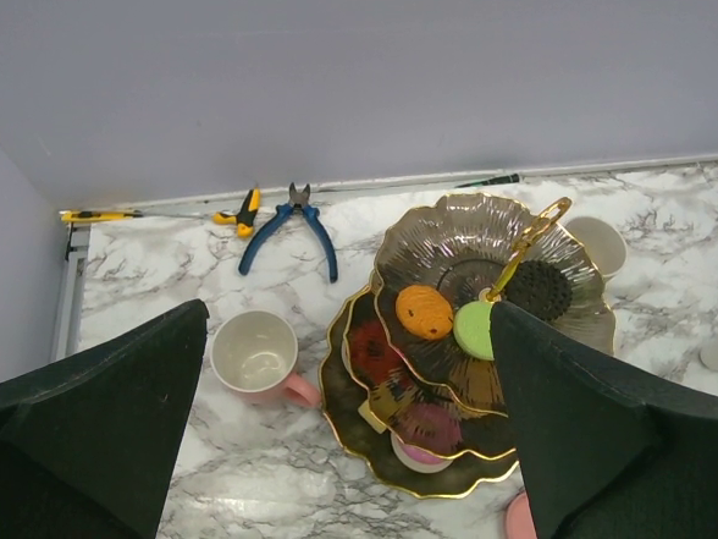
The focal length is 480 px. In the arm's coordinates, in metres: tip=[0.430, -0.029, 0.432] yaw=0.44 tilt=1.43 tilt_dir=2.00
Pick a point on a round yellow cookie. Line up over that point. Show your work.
Round yellow cookie: pixel (423, 312)
Where the gripper would land: (323, 477)
Error right in the image ≈ 0.059 m
Error up in the image ≈ 0.074 m
Image right, in the arm's axes = (cos(yaw), sin(yaw)) = (cos(0.44), sin(0.44)) = (0.905, 0.426)
Image up, in the arm's axes = (-sin(yaw), cos(yaw)) = (-0.426, 0.905)
Move = error right × image right + error up × image up = 0.059 × (0.905, 0.426) + 0.074 × (-0.426, 0.905) = (0.022, 0.092) m
Goal = tip + move = (0.430, -0.029) + (0.022, 0.092) = (0.452, 0.063) m
Distance to move = √(0.022² + 0.092²) = 0.095 m
Lined up before moving (within 0.02 m)? 0.095 ≥ 0.02, so no
